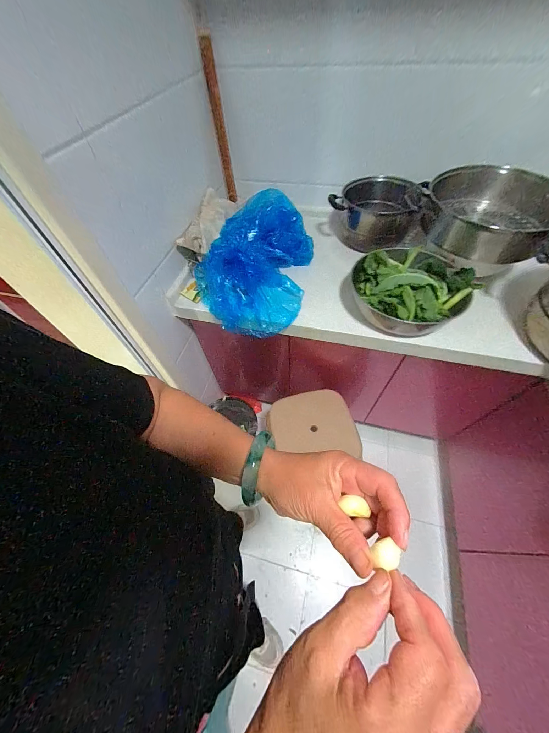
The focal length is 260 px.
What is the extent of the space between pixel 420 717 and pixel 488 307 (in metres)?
0.890

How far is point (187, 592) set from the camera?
1.009 feet

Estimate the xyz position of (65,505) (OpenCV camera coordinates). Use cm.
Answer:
(-23.6, 15.7, 29.7)

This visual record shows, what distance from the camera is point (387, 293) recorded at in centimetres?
74.5

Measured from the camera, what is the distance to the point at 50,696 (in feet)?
0.740

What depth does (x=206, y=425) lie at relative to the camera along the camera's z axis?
0.298m

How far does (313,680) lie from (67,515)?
30.0cm

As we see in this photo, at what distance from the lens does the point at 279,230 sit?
81.8 cm

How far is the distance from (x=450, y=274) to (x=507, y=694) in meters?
1.240

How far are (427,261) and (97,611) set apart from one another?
981 mm

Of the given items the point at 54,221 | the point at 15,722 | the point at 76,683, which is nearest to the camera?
the point at 15,722

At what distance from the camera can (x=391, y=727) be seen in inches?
4.52

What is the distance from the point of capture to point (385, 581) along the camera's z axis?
163 mm

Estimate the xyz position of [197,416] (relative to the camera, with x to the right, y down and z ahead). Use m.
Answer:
(-0.090, 0.058, 0.307)

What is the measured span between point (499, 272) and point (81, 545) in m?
1.163

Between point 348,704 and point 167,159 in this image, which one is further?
point 167,159

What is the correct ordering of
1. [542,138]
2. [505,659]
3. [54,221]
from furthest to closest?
[542,138], [505,659], [54,221]

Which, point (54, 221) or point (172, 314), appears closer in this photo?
point (54, 221)

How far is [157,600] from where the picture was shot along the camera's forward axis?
0.295m

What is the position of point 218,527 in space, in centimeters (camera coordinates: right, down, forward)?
(-7.5, 21.6, 35.2)

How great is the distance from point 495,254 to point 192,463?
903mm

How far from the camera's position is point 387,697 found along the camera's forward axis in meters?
0.121

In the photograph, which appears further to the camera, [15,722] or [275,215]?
[275,215]
